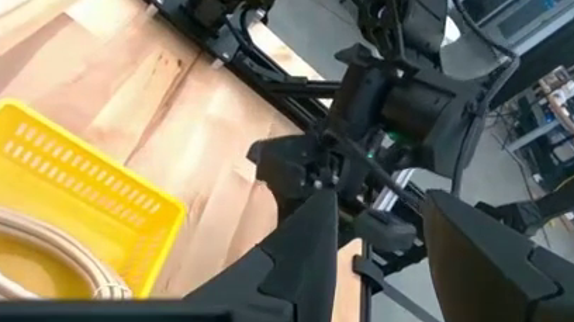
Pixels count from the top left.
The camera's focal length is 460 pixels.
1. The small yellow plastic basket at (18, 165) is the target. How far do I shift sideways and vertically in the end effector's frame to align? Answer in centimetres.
26.2 left, then 8.7 down
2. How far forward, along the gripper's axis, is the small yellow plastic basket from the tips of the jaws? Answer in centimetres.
22.3
